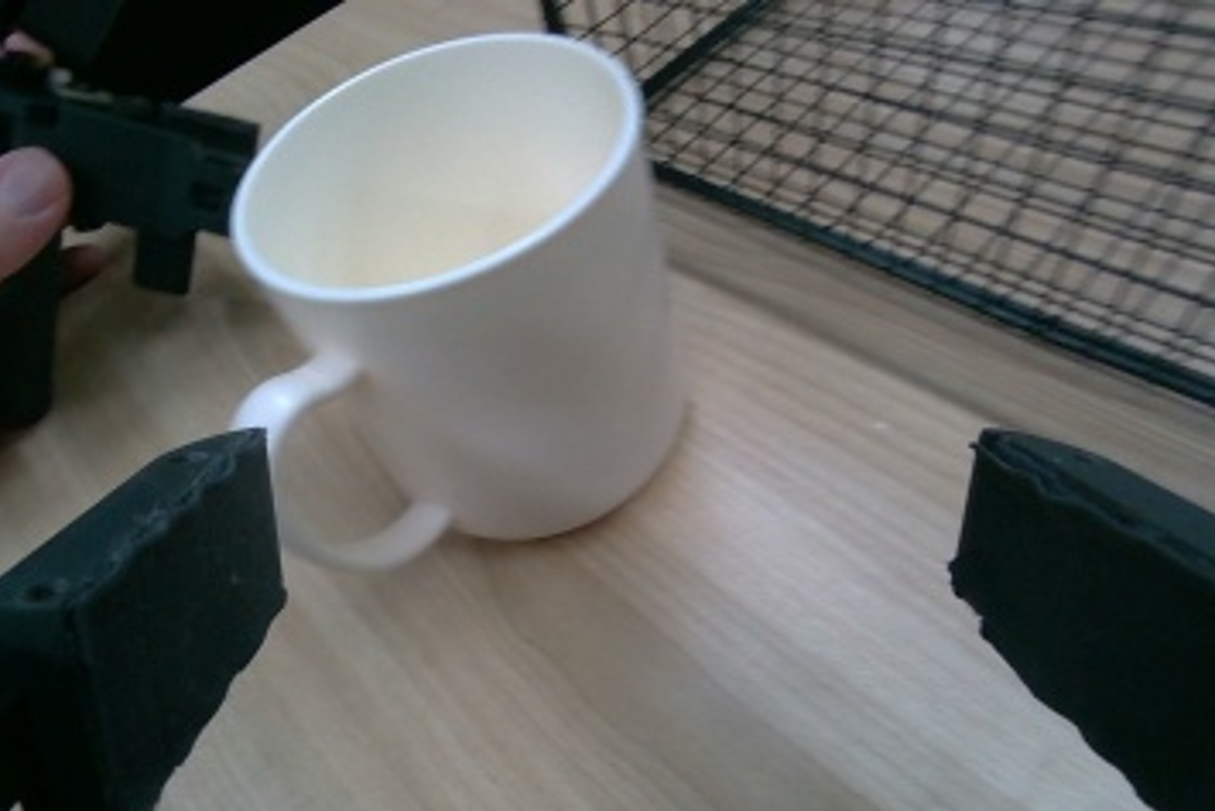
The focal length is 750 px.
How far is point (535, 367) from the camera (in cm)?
14.1
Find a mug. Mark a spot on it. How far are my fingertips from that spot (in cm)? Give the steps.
Where the fingertips would meet: pixel (612, 453), depth ≈ 11.2 cm
Mug: pixel (491, 292), depth ≈ 12.6 cm
Forward = object depth - fingertip depth = 12.6 - 11.2 = 1.4 cm
Right of the fingertips ≈ -1.9 cm
Down from the fingertips ≈ -2.6 cm
Total distance = sqrt(forward^2 + right^2 + down^2) = sqrt(1.4^2 + (-1.9)^2 + (-2.6)^2) = 3.5 cm
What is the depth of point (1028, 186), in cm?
21.9
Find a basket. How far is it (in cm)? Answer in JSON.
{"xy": [1028, 155], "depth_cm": 22.7}
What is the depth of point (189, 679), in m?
0.07
